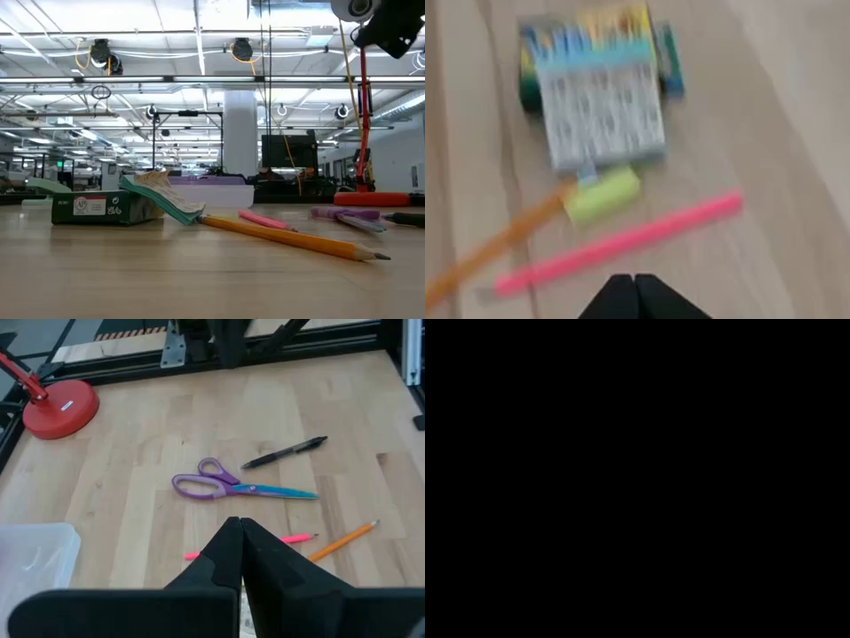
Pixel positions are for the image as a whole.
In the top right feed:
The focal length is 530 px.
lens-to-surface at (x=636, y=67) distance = 35 centimetres.
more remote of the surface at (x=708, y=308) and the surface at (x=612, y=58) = The surface at (x=612, y=58).
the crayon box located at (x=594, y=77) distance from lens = 35 centimetres.
